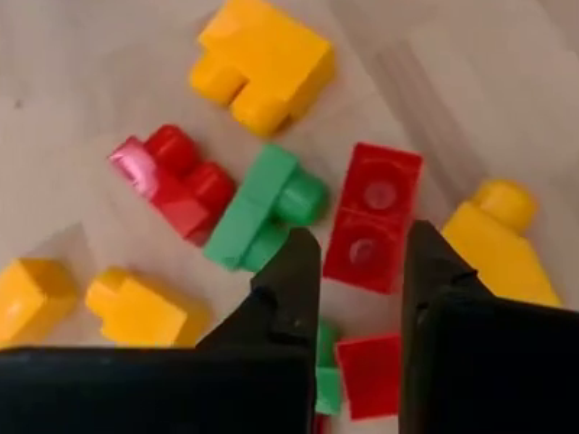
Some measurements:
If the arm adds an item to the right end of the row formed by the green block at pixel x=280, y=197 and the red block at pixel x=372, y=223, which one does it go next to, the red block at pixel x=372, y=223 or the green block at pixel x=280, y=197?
the red block

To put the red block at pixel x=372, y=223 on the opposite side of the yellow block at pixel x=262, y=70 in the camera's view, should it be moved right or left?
left

